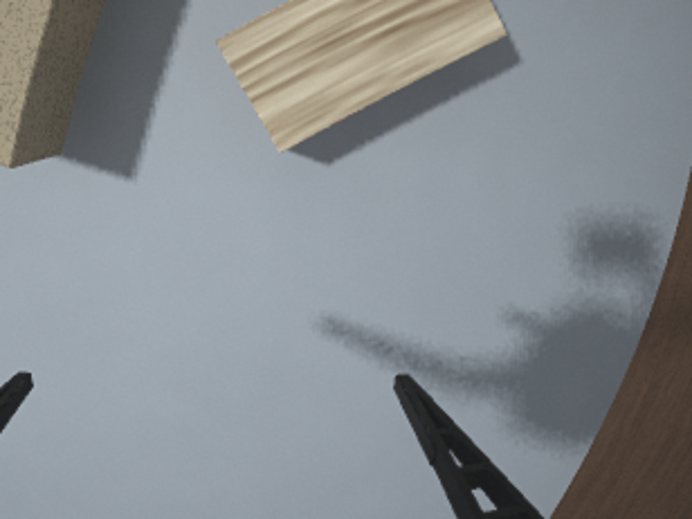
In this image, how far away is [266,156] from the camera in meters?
0.21

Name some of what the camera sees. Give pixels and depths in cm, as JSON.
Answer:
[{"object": "block", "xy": [360, 37], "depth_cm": 17.7}]

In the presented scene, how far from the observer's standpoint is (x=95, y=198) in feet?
0.68

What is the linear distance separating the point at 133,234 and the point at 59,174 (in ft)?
0.15

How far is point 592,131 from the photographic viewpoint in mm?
239

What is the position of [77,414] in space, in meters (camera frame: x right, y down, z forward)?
(-0.147, 0.089, 0.239)

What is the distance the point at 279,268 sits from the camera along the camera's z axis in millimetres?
232

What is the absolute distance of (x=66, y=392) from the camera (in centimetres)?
23.4

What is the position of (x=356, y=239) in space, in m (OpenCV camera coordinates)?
(0.005, -0.009, 0.234)

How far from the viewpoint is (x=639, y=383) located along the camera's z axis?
51.21 inches

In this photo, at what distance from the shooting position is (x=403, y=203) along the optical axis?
0.23 metres

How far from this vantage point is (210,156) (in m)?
0.21
